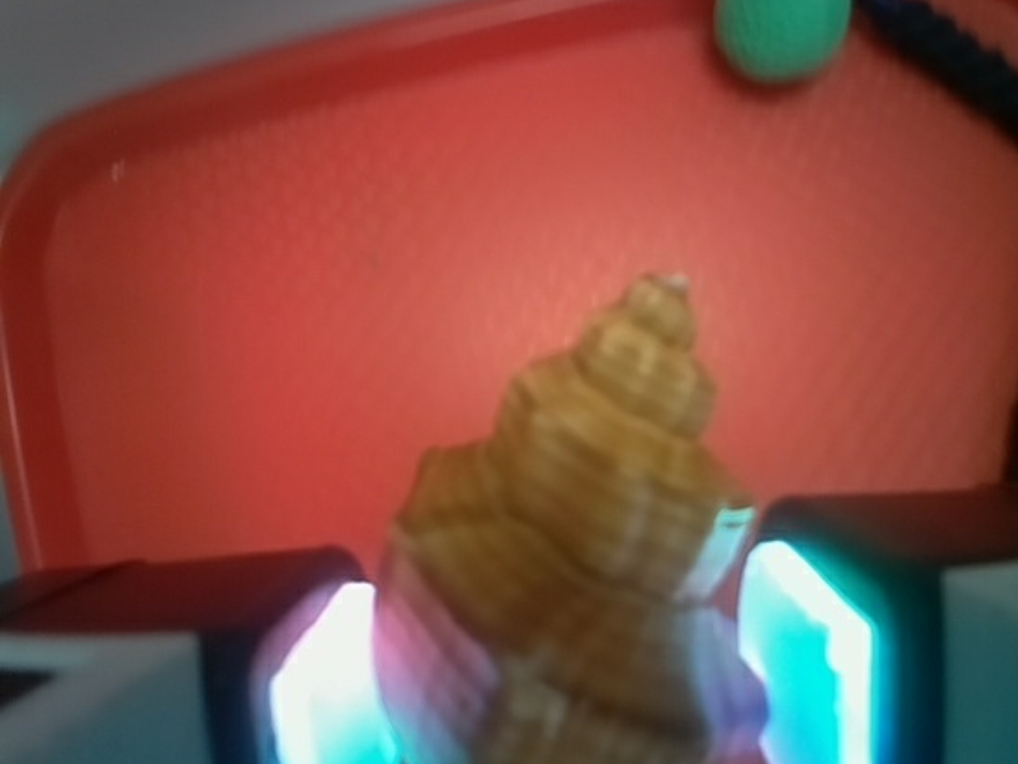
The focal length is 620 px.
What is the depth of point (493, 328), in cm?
20.2
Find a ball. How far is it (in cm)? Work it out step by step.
Pixel: (783, 10)
Endpoints: (714, 10), (851, 10)
Size in the image = 851 - 714 = 137 px
Physical size ≈ 4.1 cm
Distance = focal length * physical size / size in the image = 620 * 4.1 / 137 = 18.6 cm
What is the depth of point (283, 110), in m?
0.206
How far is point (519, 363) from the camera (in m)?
0.201
